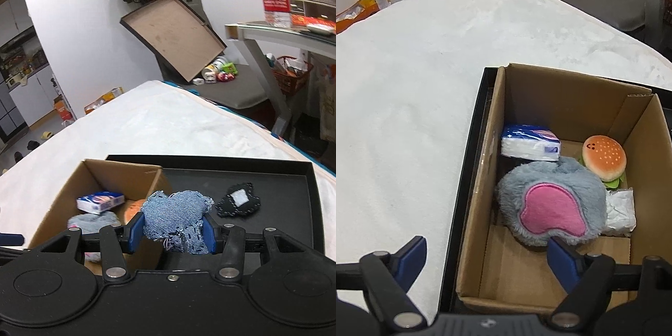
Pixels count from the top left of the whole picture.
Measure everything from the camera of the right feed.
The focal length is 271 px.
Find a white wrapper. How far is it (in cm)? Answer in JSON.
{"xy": [621, 214], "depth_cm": 22.4}
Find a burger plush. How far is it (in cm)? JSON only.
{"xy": [605, 158], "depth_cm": 24.6}
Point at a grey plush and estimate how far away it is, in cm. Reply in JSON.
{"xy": [552, 203], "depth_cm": 19.5}
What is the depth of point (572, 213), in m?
0.194
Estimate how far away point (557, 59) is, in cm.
39.3
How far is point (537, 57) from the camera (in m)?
0.397
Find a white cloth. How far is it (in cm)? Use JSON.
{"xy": [364, 116], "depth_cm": 36.1}
